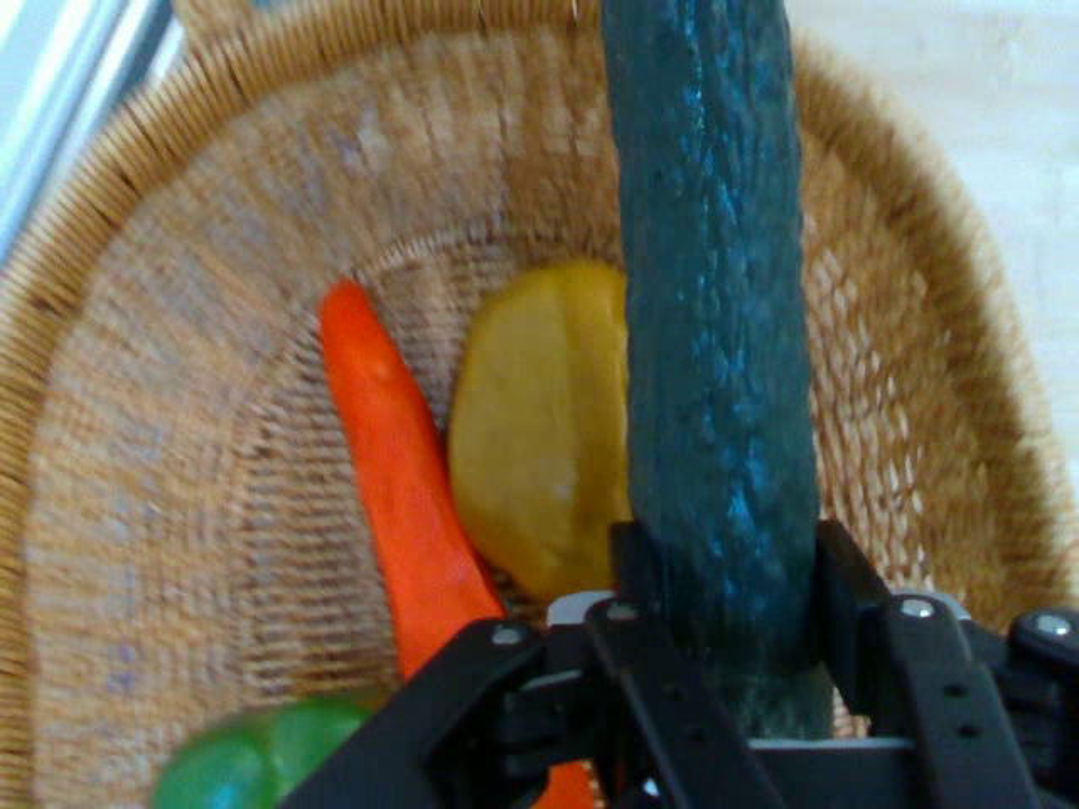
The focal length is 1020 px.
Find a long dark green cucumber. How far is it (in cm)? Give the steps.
Location: (717, 339)
Edge pixels: (630, 374), (810, 363)
Size in pixels = √((810 − 630)² + (374 − 363)²) = 180 px
Real size ≈ 3.0 cm
Depth = focal length × real size / size in pixels = 1020 × 3.0 / 180 = 17.0 cm
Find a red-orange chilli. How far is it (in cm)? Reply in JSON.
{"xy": [403, 487], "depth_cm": 28.4}
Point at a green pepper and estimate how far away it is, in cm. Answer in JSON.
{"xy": [255, 757], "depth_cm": 22.2}
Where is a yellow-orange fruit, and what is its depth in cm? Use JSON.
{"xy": [531, 420], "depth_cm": 26.2}
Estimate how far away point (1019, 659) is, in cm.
13.9
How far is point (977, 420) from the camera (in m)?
0.244
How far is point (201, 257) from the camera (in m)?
0.310
